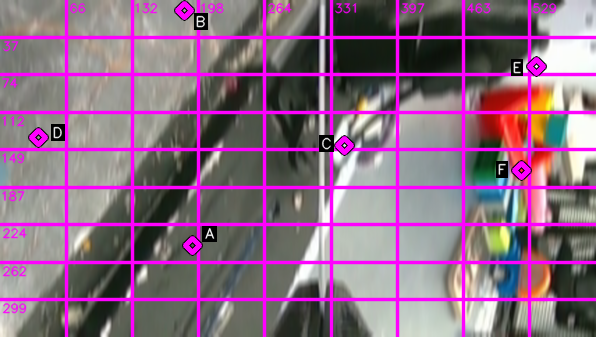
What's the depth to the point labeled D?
about 259 mm

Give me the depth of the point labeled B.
about 339 mm

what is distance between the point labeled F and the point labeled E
about 485 mm

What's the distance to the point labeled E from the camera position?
about 388 mm

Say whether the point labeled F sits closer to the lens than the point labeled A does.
no

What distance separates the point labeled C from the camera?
about 479 mm

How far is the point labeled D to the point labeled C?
about 264 mm

